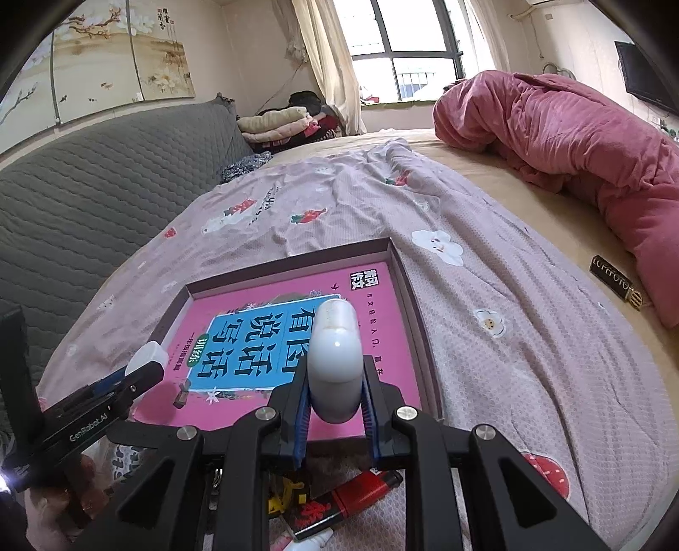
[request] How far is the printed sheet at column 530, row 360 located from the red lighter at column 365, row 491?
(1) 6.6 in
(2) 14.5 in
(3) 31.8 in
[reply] 1
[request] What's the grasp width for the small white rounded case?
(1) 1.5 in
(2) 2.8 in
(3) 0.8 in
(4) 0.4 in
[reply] 3
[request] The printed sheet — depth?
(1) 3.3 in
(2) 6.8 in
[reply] 2
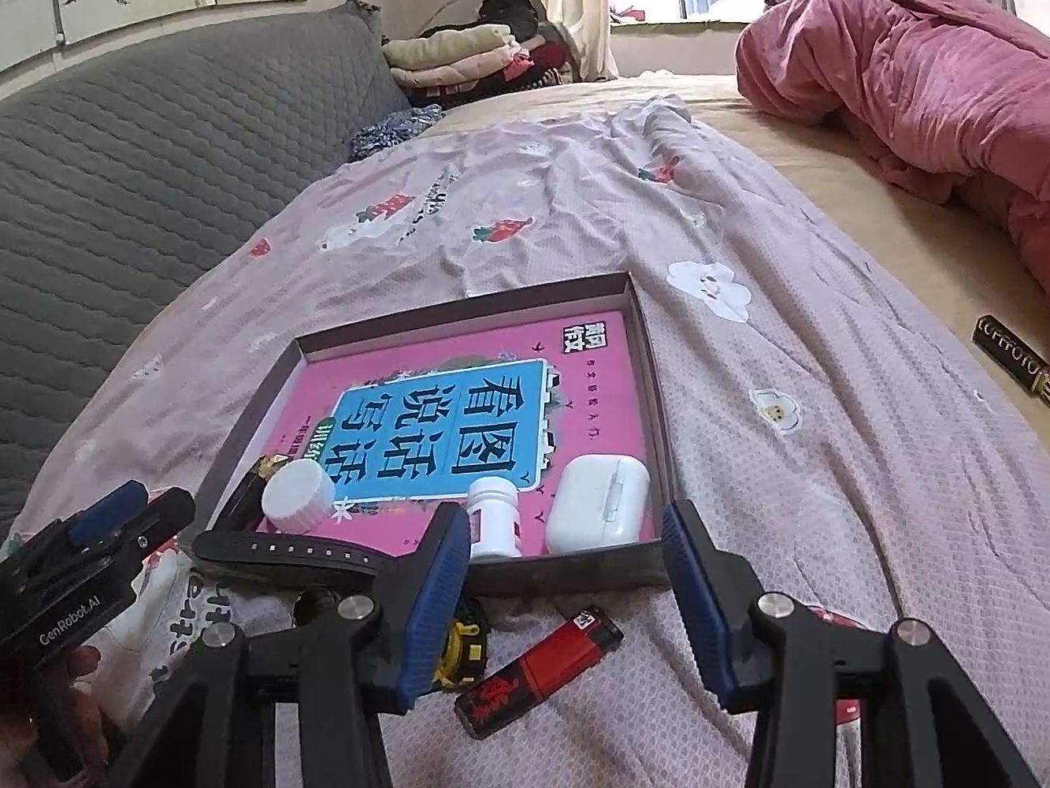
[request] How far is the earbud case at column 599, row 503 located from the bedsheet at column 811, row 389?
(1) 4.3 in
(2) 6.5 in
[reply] 2
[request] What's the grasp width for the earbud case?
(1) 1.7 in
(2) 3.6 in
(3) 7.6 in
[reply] 1
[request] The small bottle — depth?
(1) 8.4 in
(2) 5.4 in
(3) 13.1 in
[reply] 1
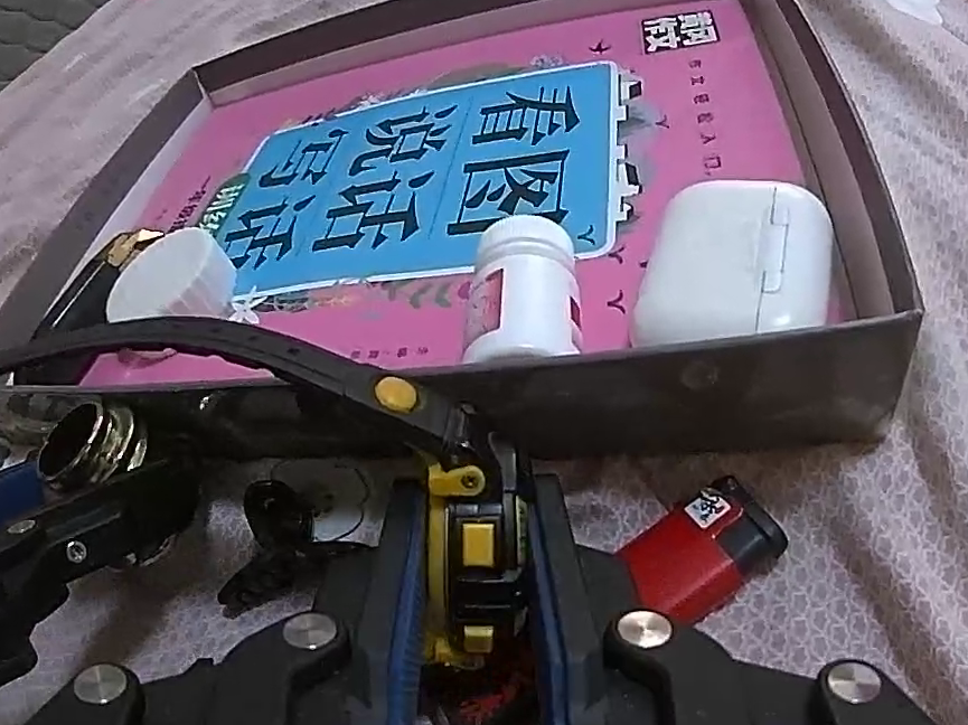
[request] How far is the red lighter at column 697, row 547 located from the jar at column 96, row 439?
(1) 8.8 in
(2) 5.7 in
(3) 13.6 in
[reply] 2
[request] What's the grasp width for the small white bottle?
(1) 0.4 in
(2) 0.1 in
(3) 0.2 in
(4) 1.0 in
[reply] 4
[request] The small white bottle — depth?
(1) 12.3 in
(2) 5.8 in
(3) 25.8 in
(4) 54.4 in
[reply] 2
